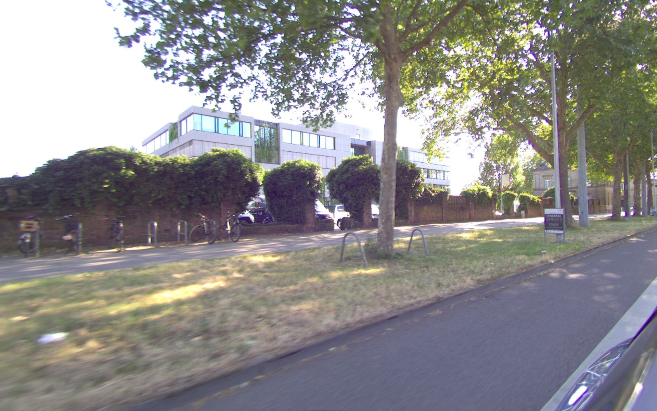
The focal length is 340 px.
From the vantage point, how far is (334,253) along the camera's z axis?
9.45 m

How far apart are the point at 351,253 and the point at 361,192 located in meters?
12.4

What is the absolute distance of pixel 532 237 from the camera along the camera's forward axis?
13.2m

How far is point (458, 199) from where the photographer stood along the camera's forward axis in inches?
1160

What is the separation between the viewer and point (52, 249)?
10728 mm

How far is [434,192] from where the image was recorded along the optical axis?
86.1ft

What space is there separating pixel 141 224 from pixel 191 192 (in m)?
2.20

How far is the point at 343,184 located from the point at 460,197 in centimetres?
1374

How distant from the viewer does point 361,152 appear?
21.9 metres

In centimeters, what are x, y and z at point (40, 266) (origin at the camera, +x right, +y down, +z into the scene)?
(-662, 146, 793)

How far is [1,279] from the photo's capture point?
6.51 m

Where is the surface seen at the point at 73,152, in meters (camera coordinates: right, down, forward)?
(-8.77, -1.63, 11.87)

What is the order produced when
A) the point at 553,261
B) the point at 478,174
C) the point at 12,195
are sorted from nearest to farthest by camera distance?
1. the point at 553,261
2. the point at 12,195
3. the point at 478,174

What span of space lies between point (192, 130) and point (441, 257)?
46774 millimetres

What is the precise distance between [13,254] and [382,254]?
35.2 ft

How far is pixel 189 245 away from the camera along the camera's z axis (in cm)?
1207

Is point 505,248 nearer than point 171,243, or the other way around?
point 505,248

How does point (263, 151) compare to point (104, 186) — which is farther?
point (263, 151)

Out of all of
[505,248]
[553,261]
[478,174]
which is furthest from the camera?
[478,174]

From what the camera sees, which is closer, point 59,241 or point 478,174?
point 59,241

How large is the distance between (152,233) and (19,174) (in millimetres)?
4437

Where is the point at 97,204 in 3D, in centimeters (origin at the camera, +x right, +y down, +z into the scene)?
(-819, 10, 1227)

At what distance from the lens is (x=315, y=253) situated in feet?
31.4
